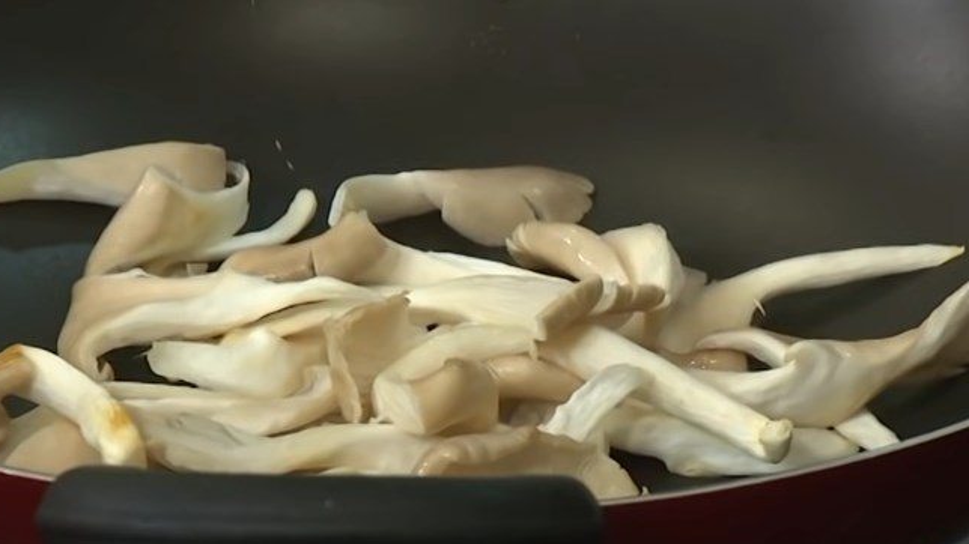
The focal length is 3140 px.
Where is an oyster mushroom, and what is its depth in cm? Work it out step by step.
Position in the image: (364, 257)
Edges: (235, 254), (545, 278)
Apparent size = √((545 - 235)² + (278 - 254)²) = 311 px
Real size ≈ 8.6 cm
Depth = focal length · real size / apparent size = 3140 · 8.6 / 311 = 86.8 cm
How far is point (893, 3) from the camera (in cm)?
92.0
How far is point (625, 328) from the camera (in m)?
0.849
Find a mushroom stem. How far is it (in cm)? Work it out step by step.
Position in the image: (673, 391)
Edges: (561, 337), (787, 448)
Apparent size = √((787 - 561)² + (448 - 337)²) = 252 px
Real size ≈ 6.4 cm
Depth = focal length · real size / apparent size = 3140 · 6.4 / 252 = 79.7 cm
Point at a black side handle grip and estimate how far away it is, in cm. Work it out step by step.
Position in the image: (322, 526)
Edges: (38, 522), (598, 535)
Apparent size = √((598 - 38)² + (535 - 522)²) = 560 px
Real size ≈ 10.9 cm
Depth = focal length · real size / apparent size = 3140 · 10.9 / 560 = 61.1 cm
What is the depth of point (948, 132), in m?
0.896
